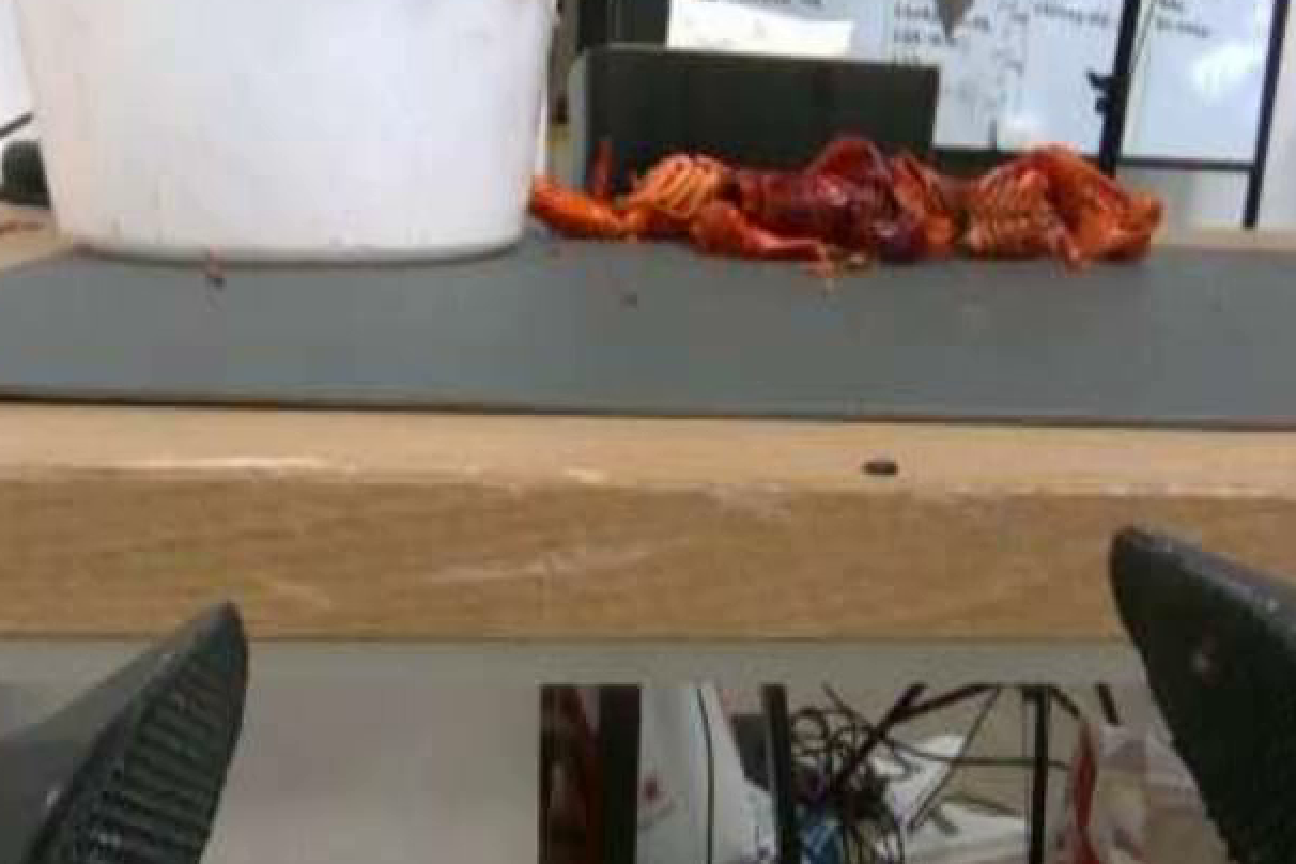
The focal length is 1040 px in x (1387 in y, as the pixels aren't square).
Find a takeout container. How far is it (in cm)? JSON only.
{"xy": [283, 75], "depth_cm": 33.6}
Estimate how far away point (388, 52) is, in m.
0.34
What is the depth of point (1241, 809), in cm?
9.7
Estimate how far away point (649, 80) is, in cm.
64.1
